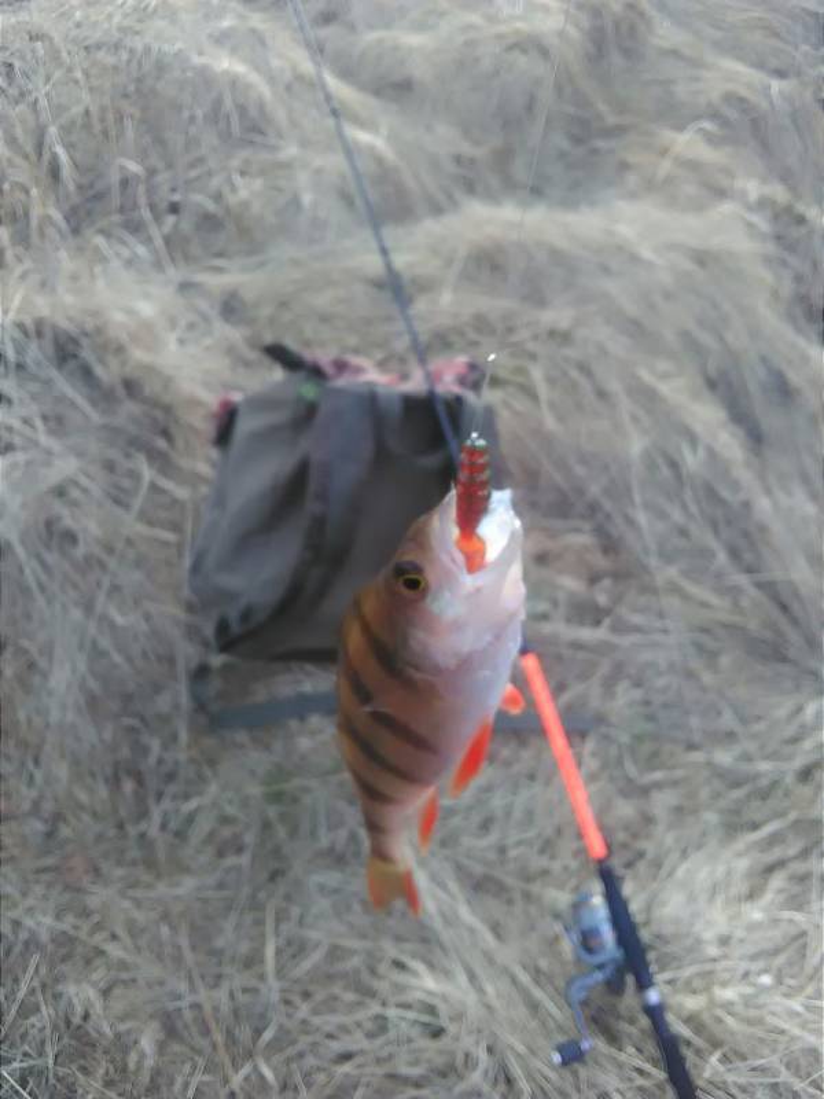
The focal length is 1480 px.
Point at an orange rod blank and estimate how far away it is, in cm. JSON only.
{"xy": [565, 757], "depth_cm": 136.0}
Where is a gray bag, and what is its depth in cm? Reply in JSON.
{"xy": [319, 496], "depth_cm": 141.4}
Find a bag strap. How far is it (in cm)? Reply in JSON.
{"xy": [327, 708], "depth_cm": 160.0}
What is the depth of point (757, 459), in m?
1.705
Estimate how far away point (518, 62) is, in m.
1.250
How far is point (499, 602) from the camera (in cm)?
99.9
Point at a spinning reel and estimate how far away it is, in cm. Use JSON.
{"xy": [598, 967], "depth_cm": 136.2}
